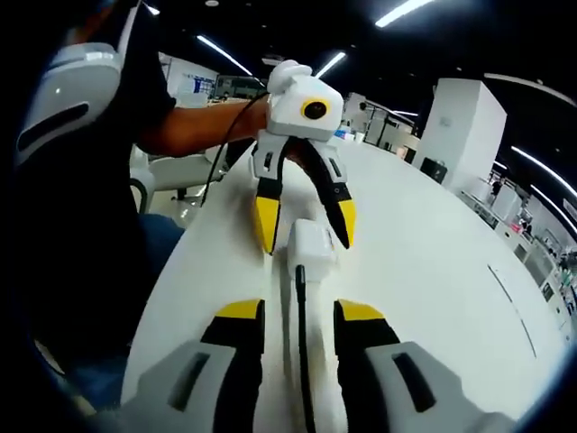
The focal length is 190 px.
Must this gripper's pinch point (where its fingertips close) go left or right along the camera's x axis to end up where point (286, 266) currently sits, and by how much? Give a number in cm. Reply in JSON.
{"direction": "left", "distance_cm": 2.4}

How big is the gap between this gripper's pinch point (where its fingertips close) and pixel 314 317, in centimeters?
2.5

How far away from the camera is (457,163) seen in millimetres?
1796

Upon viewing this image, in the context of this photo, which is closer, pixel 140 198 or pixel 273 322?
pixel 273 322

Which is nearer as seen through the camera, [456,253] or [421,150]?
[456,253]

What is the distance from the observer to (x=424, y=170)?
228.0 centimetres

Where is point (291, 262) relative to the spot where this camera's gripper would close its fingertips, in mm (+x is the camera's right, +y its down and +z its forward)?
(-18, -16, 31)

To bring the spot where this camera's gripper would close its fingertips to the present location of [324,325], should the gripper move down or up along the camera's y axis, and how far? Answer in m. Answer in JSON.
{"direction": "down", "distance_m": 0.029}

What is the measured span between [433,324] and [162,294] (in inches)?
10.10

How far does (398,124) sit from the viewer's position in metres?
5.28

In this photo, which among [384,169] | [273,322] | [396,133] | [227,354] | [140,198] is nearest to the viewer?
[227,354]

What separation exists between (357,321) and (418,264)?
0.20m

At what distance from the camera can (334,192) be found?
209 mm

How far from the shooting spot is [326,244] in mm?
165

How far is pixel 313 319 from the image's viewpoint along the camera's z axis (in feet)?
0.44

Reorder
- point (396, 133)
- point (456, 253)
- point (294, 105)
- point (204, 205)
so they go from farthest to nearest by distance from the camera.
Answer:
point (396, 133)
point (456, 253)
point (204, 205)
point (294, 105)

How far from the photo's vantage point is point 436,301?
0.550 feet

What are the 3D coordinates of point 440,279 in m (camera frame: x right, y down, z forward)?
(0.202, 0.089, 0.205)

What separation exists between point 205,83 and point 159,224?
6.47m

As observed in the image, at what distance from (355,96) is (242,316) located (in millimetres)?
7264

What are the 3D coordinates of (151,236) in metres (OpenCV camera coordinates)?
(-0.284, 0.038, 0.280)

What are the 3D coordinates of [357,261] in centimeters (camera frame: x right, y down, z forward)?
(6.7, 5.1, 20.6)

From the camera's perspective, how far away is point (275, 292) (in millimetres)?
147

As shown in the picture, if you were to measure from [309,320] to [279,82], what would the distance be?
22.8cm

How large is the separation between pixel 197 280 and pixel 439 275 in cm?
30.1

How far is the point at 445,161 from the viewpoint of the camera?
78.87 inches

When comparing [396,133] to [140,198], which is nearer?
[140,198]
